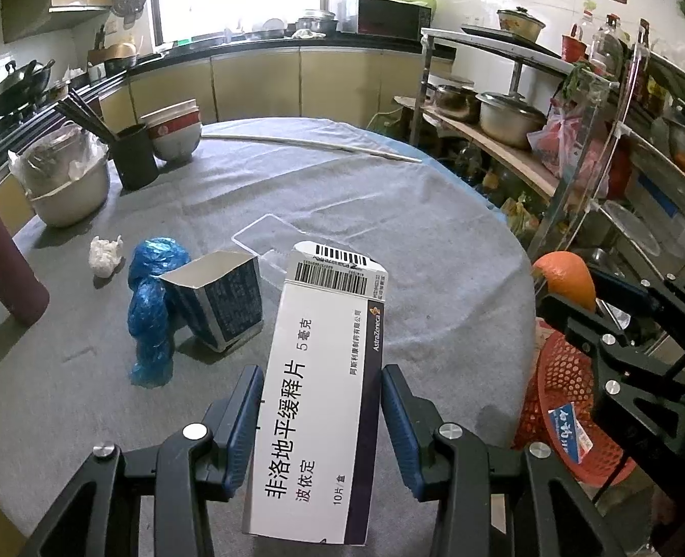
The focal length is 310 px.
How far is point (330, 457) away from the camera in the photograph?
0.315 ft

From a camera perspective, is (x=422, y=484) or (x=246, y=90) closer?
(x=422, y=484)

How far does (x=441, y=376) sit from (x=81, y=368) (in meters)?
0.342

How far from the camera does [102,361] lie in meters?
0.227

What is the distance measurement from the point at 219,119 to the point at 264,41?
1.510ft

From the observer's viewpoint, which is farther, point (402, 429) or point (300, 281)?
point (300, 281)

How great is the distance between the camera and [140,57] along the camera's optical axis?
1218 millimetres

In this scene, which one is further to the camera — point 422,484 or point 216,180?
point 216,180

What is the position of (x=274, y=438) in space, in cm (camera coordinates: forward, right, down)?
(9.6, -2.3, 5.5)

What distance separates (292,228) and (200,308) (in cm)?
18.3

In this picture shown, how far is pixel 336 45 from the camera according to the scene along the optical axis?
1227mm

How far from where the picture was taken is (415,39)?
1.384 meters

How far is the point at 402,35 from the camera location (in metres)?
1.353

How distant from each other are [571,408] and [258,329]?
416 mm

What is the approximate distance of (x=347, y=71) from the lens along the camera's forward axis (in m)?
1.326

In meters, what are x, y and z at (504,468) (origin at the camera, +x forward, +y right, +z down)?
(0.065, 0.045, 0.050)

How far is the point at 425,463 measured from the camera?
0.226 ft
